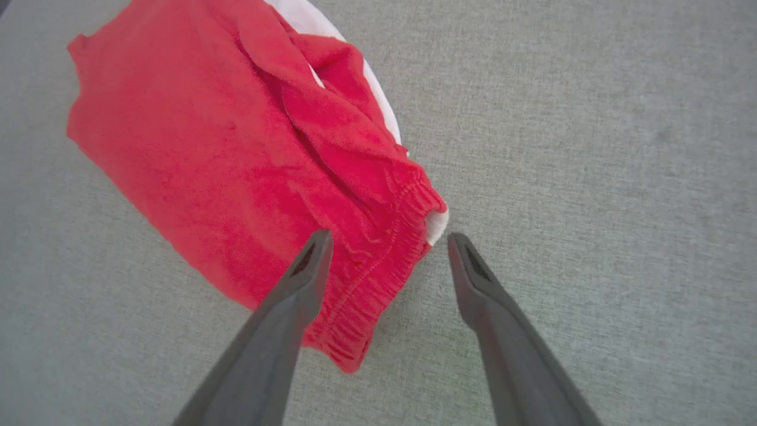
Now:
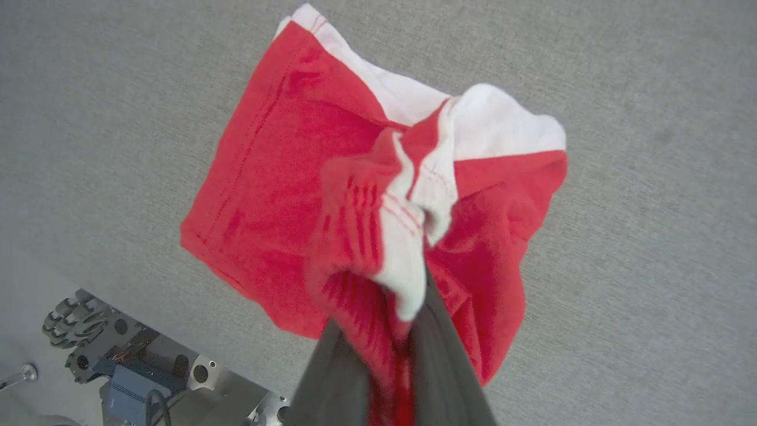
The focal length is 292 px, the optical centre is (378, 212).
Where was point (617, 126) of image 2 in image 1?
[633, 134]
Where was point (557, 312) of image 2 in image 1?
[646, 377]
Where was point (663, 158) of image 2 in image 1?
[703, 155]
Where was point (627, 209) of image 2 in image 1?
[685, 223]
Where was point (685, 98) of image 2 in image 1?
[698, 88]
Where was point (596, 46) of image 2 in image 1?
[578, 62]
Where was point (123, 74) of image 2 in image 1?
[120, 193]
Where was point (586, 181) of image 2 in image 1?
[622, 202]
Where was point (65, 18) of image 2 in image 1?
[71, 153]
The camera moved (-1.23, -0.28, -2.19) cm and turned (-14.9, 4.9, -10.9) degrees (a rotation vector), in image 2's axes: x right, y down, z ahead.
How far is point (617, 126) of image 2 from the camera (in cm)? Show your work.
Match in image 1: (633, 134)
Lens distortion: small
Corrected for the turn = (633, 134) rotated by (14.9, -4.9, 10.9) degrees = (628, 105)
Shift in y = 105 - 126 = -21 px
Pixels from centre = 105 - 212 = -107 px
Depth = (focal length · move down - pixels from centre · move ahead) / shift = (292 · (-0.28) - (-107) · (-2.19)) / (-21) = (-81.76 - 234.33) / (-21) = -316.09 / (-21) = 15.1 cm
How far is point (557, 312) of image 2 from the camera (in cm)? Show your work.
Match in image 1: (646, 377)
Lens distortion: too large to triangulate
Depth ≈ 16.3 cm
